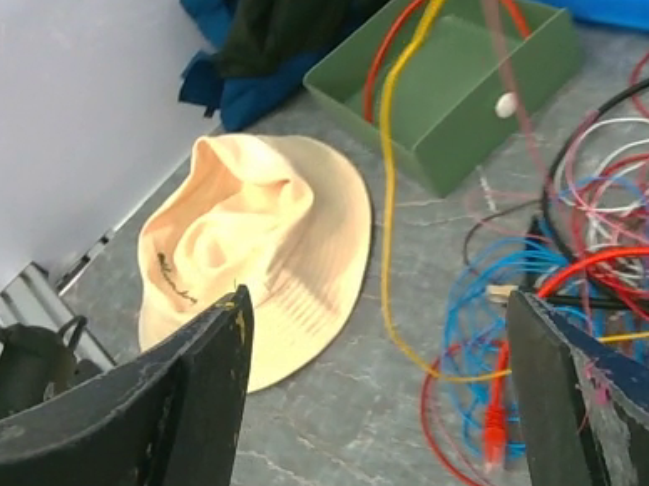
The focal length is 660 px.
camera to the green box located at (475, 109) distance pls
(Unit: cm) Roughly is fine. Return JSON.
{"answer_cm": 52}
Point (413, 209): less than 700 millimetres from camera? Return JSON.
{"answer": true}
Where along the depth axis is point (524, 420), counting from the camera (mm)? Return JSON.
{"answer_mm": 132}
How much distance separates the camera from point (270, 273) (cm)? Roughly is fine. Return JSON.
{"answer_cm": 51}
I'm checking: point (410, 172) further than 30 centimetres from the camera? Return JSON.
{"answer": true}
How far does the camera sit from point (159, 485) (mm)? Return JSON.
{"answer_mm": 92}
